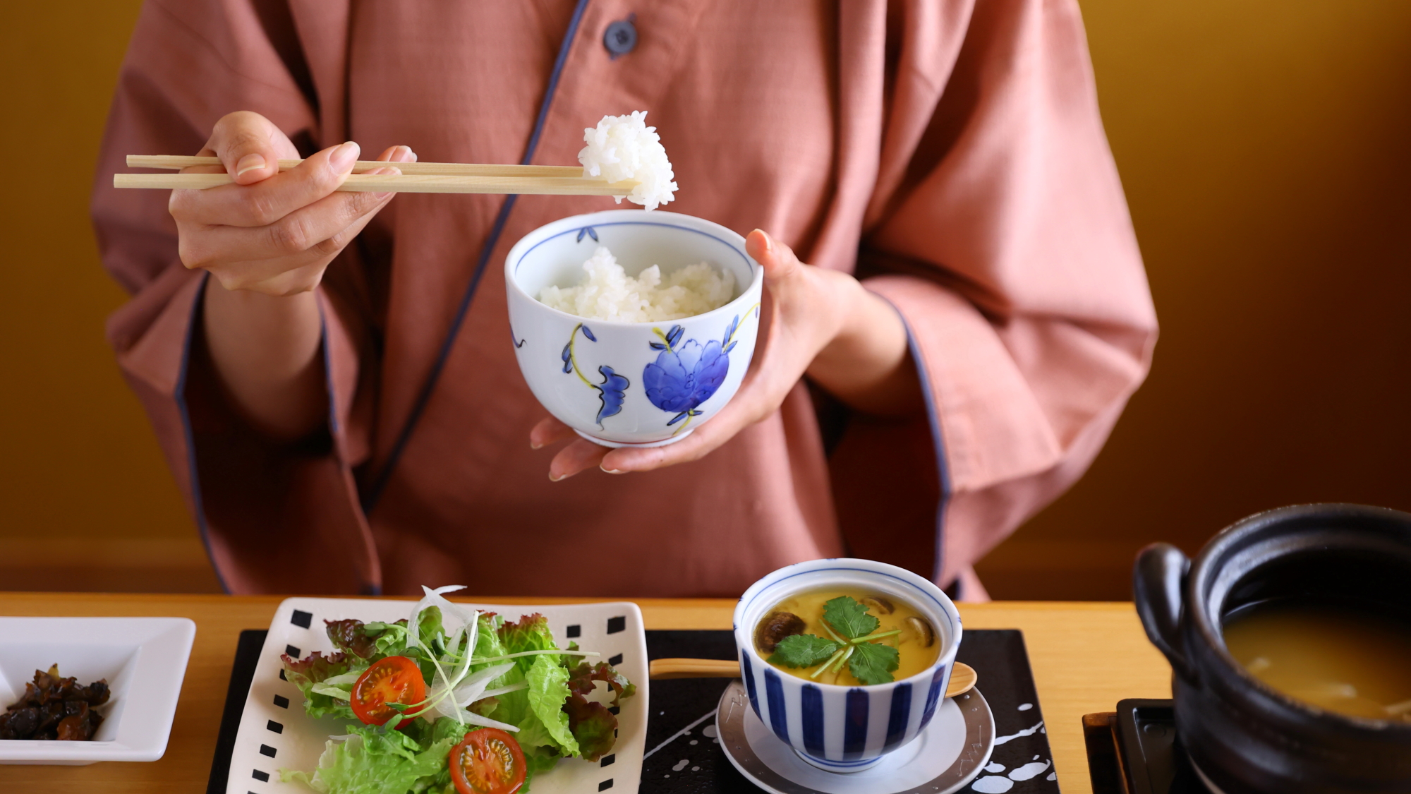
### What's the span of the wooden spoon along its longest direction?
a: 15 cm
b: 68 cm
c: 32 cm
a

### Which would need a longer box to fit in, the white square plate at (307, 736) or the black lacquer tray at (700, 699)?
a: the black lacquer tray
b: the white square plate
a

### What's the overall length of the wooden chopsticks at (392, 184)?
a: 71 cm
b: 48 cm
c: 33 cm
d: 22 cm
d

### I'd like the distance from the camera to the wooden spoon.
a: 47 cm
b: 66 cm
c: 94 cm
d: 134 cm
b

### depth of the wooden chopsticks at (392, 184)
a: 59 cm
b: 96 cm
a

